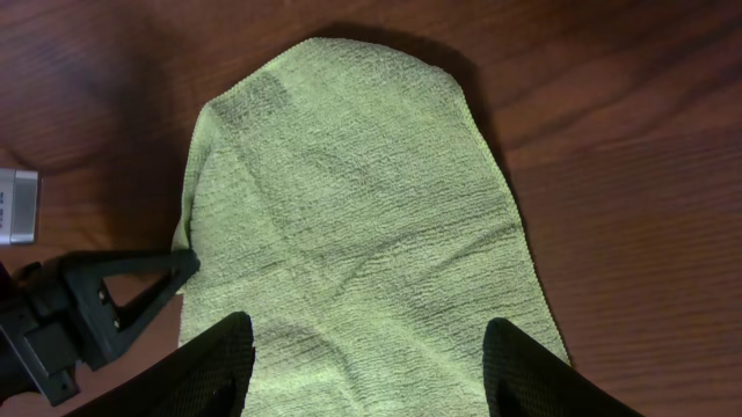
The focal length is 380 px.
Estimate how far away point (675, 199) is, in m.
0.192
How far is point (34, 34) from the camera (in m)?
0.300
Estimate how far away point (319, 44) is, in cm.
21.8
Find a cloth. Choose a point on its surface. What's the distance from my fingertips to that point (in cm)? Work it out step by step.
Where the fingertips would meet: at (366, 344), depth ≈ 9.5 cm
Cloth: at (351, 229), depth ≈ 24.3 cm
Forward = object depth - fingertip depth = 24.3 - 9.5 = 14.8 cm
Right of the fingertips ≈ -1.0 cm
Down from the fingertips ≈ -2.0 cm
Total distance = √(forward² + right² + down²) = √(14.8² + (-1.0)² + (-2.0)²) = 15.0 cm
